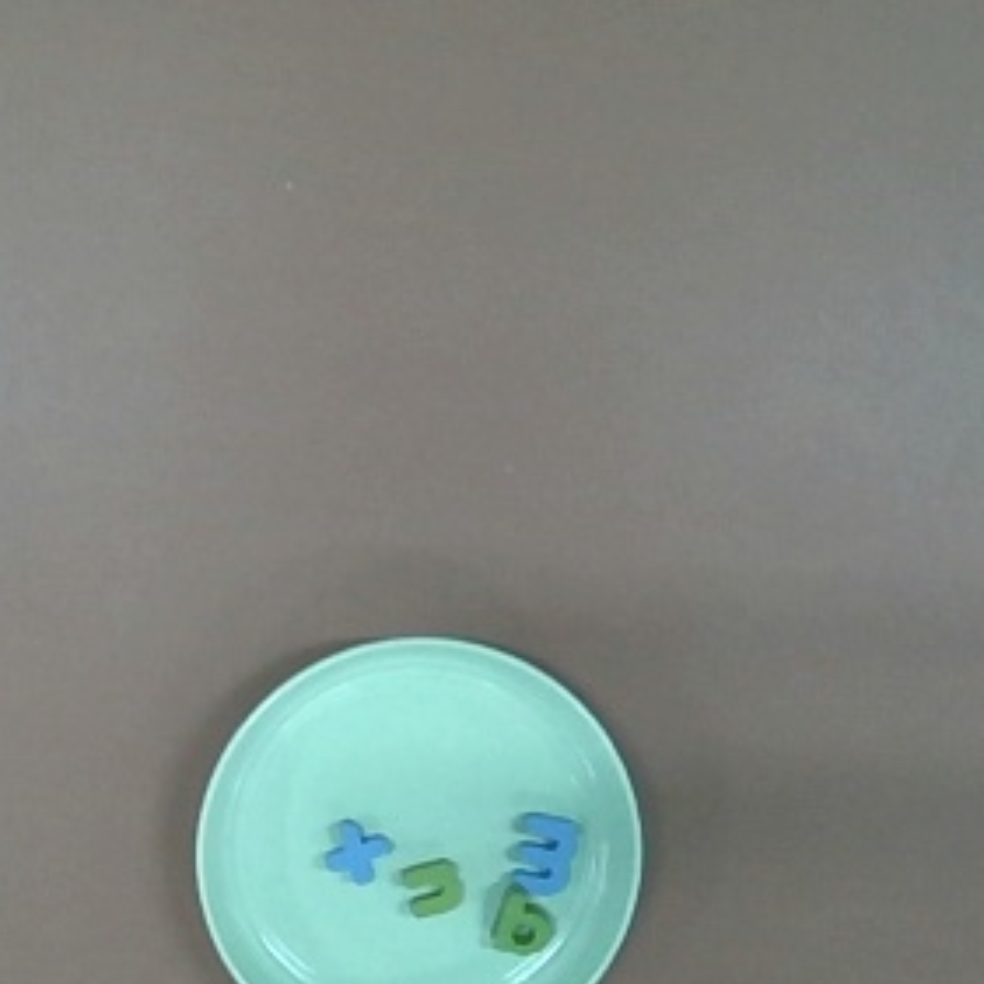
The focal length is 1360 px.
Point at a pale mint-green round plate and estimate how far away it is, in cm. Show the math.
Location: (425, 744)
Edge pixels: (197, 854), (639, 854)
Size in the image = 639 - 197 = 442 px
True size: about 19.9 cm
Distance from the camera = focal length * true size / size in the image = 1360 * 19.9 / 442 = 61.2 cm
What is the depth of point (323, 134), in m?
0.602
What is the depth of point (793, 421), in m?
0.620
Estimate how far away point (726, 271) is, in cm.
61.3
